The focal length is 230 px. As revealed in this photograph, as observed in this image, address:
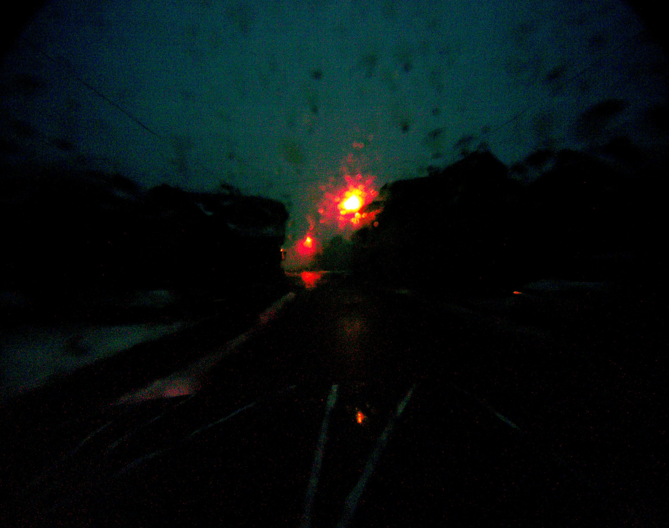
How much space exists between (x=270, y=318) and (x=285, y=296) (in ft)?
20.4

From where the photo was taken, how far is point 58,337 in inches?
194

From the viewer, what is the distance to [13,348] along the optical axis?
4306 millimetres

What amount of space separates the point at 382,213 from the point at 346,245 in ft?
148

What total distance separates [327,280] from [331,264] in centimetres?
4457

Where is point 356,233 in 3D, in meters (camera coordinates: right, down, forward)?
(2.80, -4.55, 32.00)

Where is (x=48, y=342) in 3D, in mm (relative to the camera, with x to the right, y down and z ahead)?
(-5656, 1499, 4621)

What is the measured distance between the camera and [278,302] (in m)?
10.5

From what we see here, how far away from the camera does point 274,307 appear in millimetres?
9193

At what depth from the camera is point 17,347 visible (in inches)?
171

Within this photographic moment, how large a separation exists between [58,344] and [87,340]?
399mm

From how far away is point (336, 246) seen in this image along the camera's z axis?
7104 cm

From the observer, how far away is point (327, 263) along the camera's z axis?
7102cm

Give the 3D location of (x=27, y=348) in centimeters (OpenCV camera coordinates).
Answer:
(-564, 150, 430)

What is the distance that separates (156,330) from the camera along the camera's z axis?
18.5ft

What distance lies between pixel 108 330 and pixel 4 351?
143cm

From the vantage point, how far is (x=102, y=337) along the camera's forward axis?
498 centimetres
